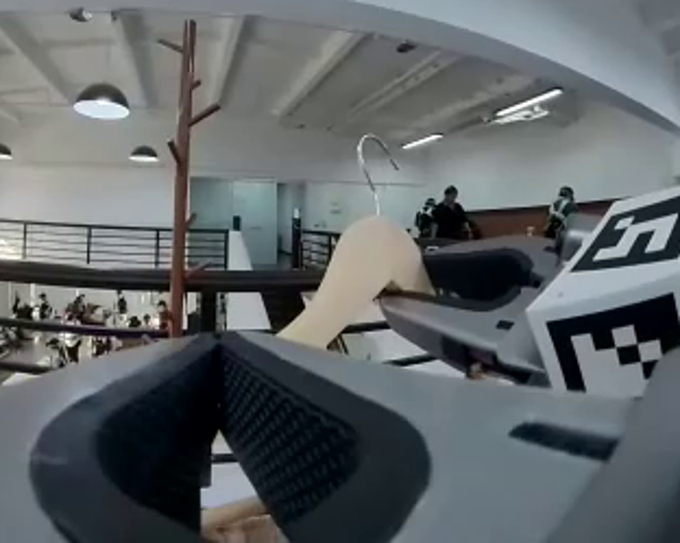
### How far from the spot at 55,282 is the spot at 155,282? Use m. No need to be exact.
Around 0.38 meters.

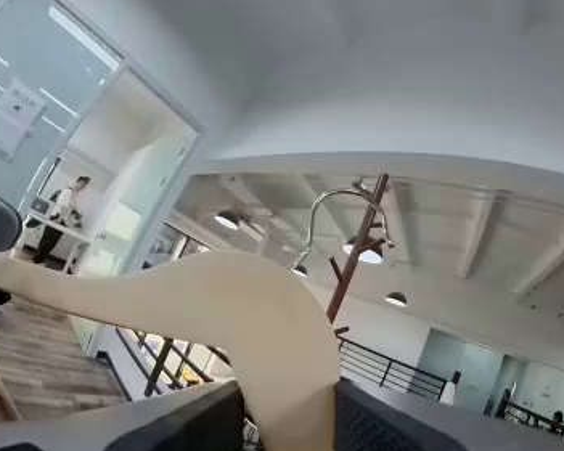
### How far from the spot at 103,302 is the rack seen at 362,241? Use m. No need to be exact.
Around 0.79 meters.

